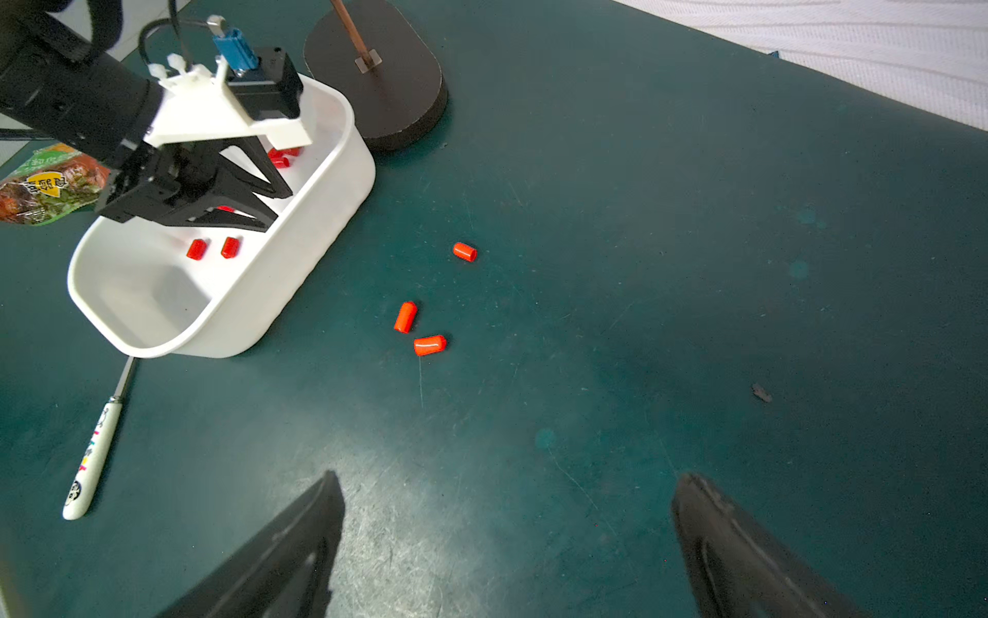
how much further does the gripper need to advance to be level with the white storage box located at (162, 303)
(in cm)

roughly 22.4 centimetres

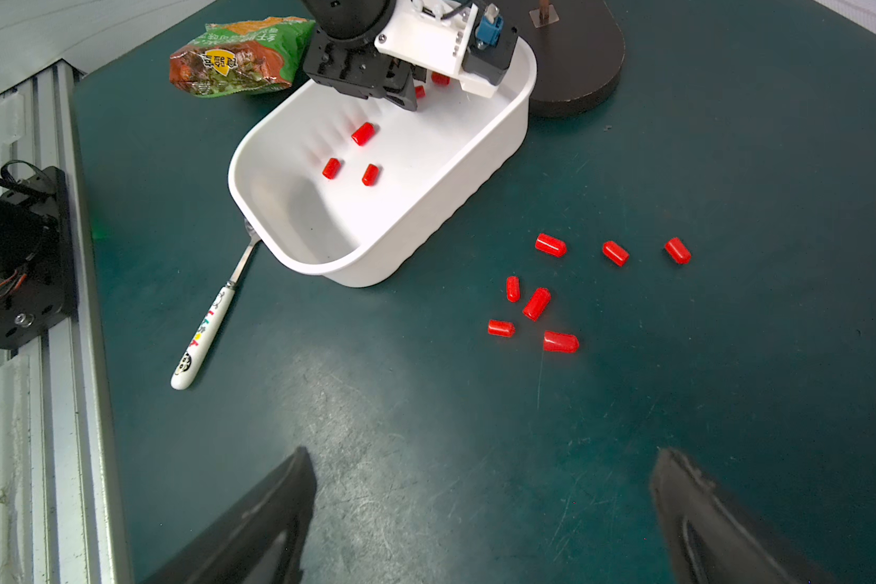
how much further does the gripper need to advance to be level with the snack bag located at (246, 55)
(in cm)

roughly 34.6 centimetres

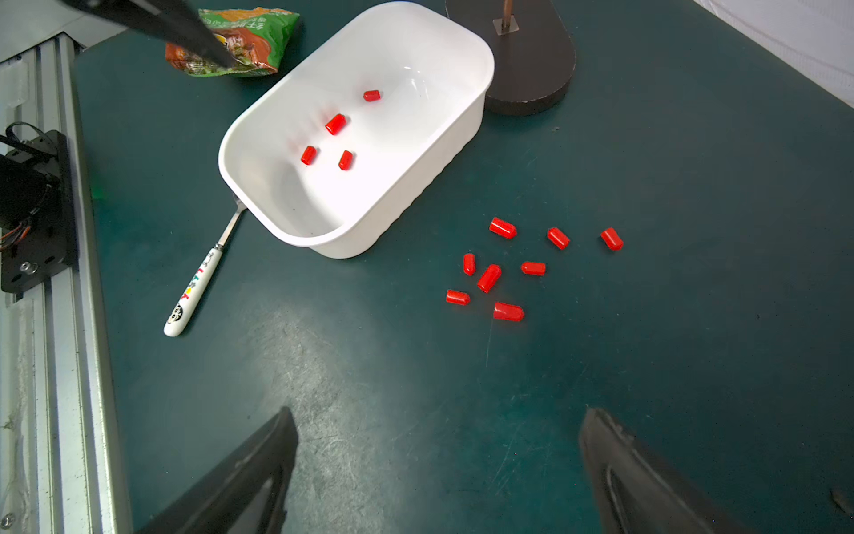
how much further does the gripper need to advance to be level with the snack packet
(in cm)

roughly 35.5 centimetres

